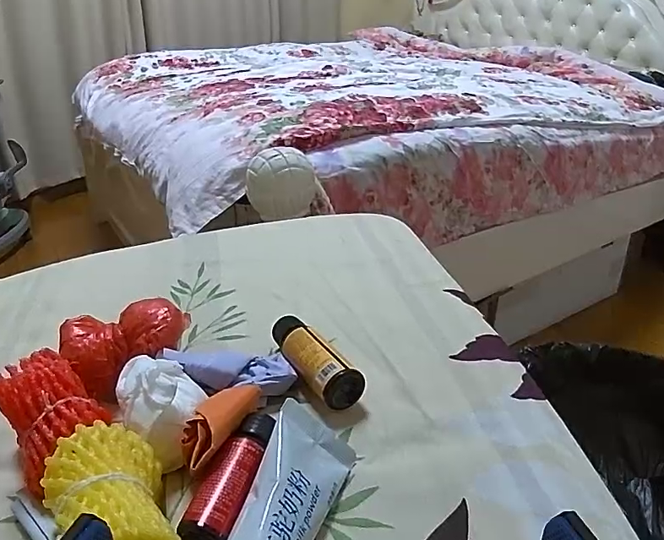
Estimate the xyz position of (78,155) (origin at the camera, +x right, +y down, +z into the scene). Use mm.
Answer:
(-1398, -701, 2652)

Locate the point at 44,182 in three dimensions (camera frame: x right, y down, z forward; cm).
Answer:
(-160.1, -56.5, 261.1)

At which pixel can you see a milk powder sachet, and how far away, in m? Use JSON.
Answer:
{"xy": [290, 504], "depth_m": 0.181}

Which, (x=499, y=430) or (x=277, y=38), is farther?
(x=277, y=38)

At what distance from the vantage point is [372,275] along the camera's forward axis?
0.39 m

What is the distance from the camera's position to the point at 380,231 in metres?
0.46

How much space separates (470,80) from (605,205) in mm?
480

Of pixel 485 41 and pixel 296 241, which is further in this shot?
pixel 485 41

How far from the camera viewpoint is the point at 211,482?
194 millimetres

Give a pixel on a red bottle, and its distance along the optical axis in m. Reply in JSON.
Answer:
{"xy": [225, 488], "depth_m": 0.191}

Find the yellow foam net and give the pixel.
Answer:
(125,504)

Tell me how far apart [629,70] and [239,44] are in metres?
2.13

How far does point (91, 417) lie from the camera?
0.687 feet

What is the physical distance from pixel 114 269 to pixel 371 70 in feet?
3.90

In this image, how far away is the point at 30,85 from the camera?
2334 mm

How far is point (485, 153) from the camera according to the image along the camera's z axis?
90.3cm

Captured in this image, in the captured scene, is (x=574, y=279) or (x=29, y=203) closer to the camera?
(x=574, y=279)

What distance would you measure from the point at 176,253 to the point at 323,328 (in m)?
0.17

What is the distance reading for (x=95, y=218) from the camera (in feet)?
7.50

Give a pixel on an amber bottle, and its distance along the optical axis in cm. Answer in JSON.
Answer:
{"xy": [318, 360], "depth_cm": 26.0}

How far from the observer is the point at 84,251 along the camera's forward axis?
202.0 cm
